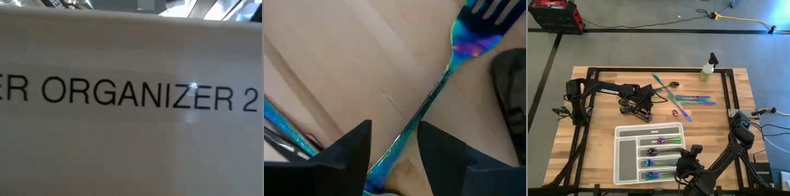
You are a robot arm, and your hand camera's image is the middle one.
The iridescent fork @ column 461, row 57 lies roughly 2.1in from the fingertips.
